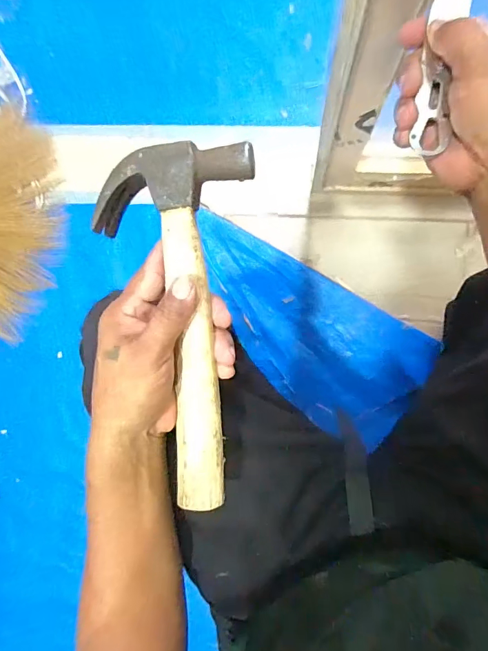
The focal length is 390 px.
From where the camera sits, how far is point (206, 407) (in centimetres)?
29.7

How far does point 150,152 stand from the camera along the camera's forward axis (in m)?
0.282

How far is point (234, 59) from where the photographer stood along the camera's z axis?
814mm

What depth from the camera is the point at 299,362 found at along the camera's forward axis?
79.8 centimetres

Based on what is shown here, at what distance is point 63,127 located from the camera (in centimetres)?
85.6

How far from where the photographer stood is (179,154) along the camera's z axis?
0.280 metres

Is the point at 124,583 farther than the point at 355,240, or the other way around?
the point at 355,240

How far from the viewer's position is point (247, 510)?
14.65 inches

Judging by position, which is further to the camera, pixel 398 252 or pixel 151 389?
pixel 398 252

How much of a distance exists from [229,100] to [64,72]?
37.8cm

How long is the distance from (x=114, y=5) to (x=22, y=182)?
0.439 meters

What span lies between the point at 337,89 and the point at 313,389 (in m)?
0.536

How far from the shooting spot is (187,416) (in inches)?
11.83

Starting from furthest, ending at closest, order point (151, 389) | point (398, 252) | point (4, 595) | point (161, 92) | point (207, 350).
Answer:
point (4, 595), point (161, 92), point (398, 252), point (207, 350), point (151, 389)

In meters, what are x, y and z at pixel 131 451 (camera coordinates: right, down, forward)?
(-0.082, 0.092, 0.283)

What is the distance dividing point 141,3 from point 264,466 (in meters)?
0.988

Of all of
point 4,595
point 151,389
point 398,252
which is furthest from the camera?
point 4,595

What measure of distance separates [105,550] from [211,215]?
25.25 inches

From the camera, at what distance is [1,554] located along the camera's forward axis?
37.63 inches

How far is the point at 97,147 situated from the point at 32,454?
29.15 inches

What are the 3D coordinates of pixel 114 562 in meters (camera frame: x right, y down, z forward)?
(-0.102, 0.186, 0.305)

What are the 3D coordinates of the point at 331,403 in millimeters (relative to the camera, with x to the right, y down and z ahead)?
(179, 159, 789)

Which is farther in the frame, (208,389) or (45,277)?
(45,277)
